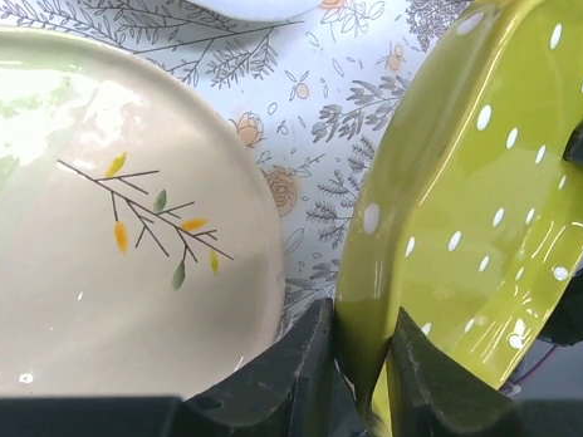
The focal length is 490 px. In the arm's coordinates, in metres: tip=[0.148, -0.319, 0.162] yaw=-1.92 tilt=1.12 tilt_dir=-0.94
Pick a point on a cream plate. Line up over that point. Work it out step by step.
Cream plate: pixel (127, 239)
Going straight down, the gripper lands at: (159, 286)
Offset right in the image ≈ -0.015 m
Offset up in the image ≈ 0.022 m
Image right, in the arm's axes = (cos(yaw), sin(yaw)) = (cos(-1.92), sin(-1.92)) = (-0.342, -0.940)
Image up, in the arm's axes = (-sin(yaw), cos(yaw)) = (0.940, -0.342)
Move = offset right × image right + offset up × image up = -0.015 × (-0.342, -0.940) + 0.022 × (0.940, -0.342) = (0.026, 0.007) m
Goal = tip + move = (0.148, -0.319) + (0.026, 0.007) = (0.174, -0.312) m
Length of the move = √(0.026² + 0.007²) = 0.027 m
Already lined up (within 0.02 m)? 0.027 ≥ 0.02, so no
